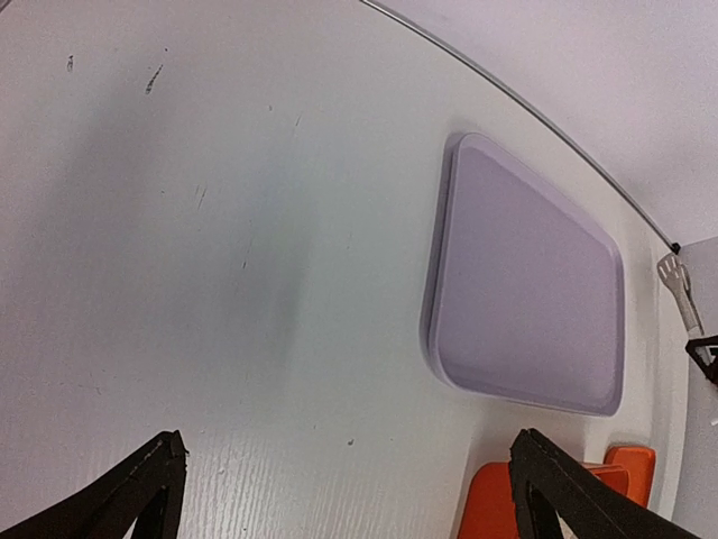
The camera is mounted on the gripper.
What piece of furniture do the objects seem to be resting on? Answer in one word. Table
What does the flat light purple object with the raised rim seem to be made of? Smooth plastic
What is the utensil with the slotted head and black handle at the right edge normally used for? It is normally used for handling food, such as lifting or turning it.
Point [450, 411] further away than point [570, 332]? no
